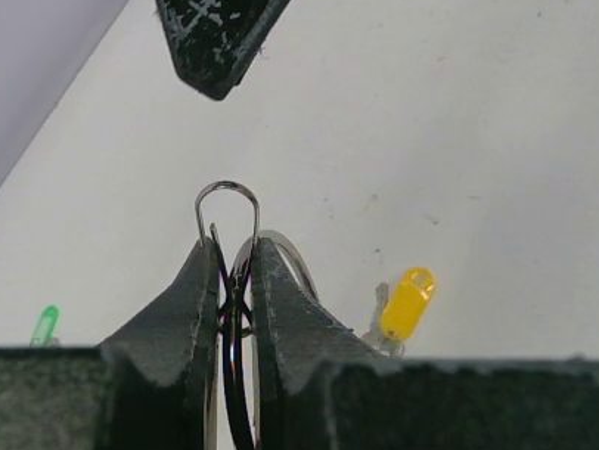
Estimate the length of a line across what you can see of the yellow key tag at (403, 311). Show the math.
Real span: about 4.9 cm
Opposite edges: (389, 338), (425, 269)
Apparent span = sqrt((425 - 389)^2 + (338 - 269)^2) = 78 px
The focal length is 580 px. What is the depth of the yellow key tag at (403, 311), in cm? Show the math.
Distance = focal length * real span / apparent span = 580 * 4.9 / 78 = 36.4 cm
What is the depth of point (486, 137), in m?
0.397
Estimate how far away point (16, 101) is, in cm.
71.8
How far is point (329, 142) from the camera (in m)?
0.468
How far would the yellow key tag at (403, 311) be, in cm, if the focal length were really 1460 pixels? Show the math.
Distance = focal length * real span / apparent span = 1460 * 4.9 / 78 = 91.7 cm
